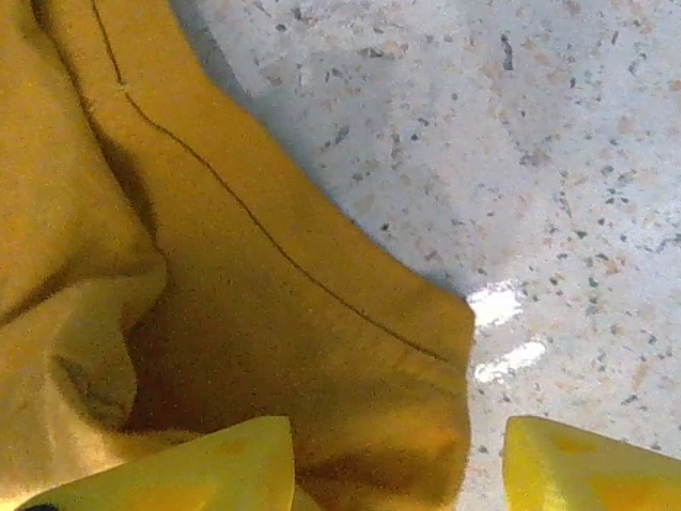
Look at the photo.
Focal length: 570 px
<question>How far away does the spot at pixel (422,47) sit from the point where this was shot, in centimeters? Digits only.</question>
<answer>12</answer>
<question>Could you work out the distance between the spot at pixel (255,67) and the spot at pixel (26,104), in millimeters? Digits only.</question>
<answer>48</answer>
